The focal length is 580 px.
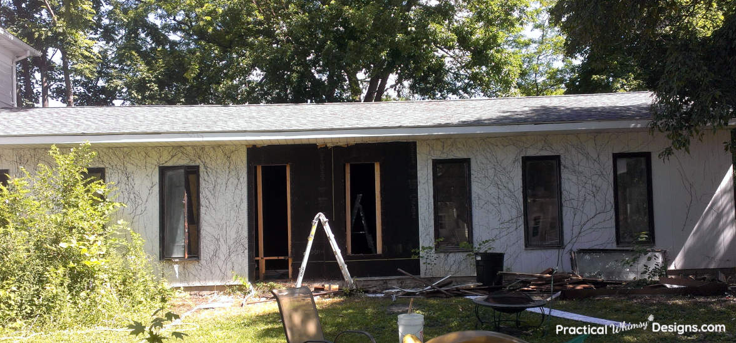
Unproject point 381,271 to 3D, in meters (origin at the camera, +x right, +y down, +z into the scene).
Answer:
(0.23, 1.71, 9.97)

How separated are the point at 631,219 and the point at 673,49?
10.8 ft

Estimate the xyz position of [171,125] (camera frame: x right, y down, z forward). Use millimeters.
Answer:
(-3359, -783, 9896)

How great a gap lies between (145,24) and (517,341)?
942 inches

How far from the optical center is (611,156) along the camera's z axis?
9887mm

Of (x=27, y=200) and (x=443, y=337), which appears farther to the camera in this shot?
(x=27, y=200)

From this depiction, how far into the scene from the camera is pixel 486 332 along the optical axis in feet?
12.7

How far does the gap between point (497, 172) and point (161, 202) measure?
5797 millimetres

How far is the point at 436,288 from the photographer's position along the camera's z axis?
8704mm

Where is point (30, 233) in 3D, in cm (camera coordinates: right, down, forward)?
(-438, 80, 748)

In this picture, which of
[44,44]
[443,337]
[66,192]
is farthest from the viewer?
[44,44]

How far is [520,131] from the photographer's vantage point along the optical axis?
9.19 m

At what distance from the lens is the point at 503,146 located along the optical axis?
998 cm

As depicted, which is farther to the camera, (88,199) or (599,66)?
(599,66)

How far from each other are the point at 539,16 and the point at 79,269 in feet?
90.9

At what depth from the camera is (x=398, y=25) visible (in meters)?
19.7

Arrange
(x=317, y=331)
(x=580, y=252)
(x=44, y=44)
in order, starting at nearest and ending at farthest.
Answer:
(x=317, y=331), (x=580, y=252), (x=44, y=44)

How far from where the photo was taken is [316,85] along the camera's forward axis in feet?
69.2

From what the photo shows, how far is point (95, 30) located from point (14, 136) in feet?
64.5

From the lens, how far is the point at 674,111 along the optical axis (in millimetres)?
7843

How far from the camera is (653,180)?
9.84m

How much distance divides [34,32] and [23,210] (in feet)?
62.3
